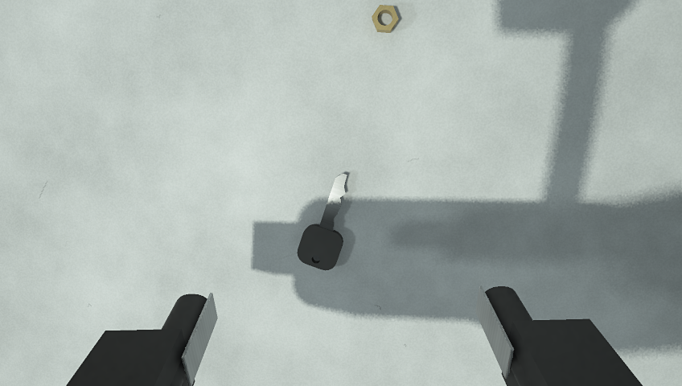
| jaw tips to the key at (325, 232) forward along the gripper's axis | 0.043 meters. |
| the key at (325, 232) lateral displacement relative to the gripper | Left by 0.009 meters. |
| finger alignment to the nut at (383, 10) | Right by 0.016 meters; up by 0.097 meters. |
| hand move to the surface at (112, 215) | Left by 0.115 meters; up by 0.005 meters; forward by 0.059 meters. |
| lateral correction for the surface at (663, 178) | Right by 0.134 meters. |
